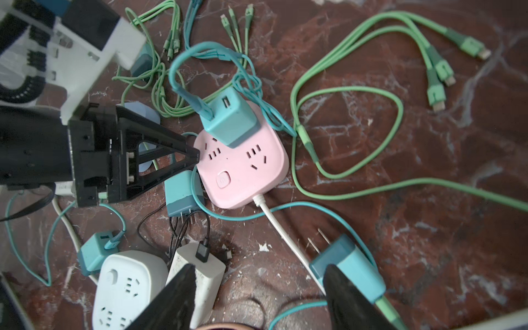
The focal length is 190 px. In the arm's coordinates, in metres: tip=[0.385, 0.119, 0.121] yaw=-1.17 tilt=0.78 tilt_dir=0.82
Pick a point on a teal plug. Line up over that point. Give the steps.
Teal plug: pixel (231, 120)
Where the gripper would land: (292, 243)
Offset right in the image ≈ -0.038 m
Offset up in the image ≈ 0.102 m
Image right, in the arm's axes = (cos(yaw), sin(yaw)) = (cos(-1.17), sin(-1.17)) = (0.390, -0.921)
Image up, in the arm's axes = (-sin(yaw), cos(yaw)) = (0.921, 0.390)
Move = offset right × image right + offset up × image up = -0.038 × (0.390, -0.921) + 0.102 × (0.921, 0.390) = (0.079, 0.075) m
New position = tip + move = (0.385, 0.119) + (0.079, 0.075) = (0.464, 0.194) m
Distance to move = √(0.079² + 0.075²) = 0.109 m
Lined up to begin with (within 0.02 m)? 0.109 ≥ 0.02, so no
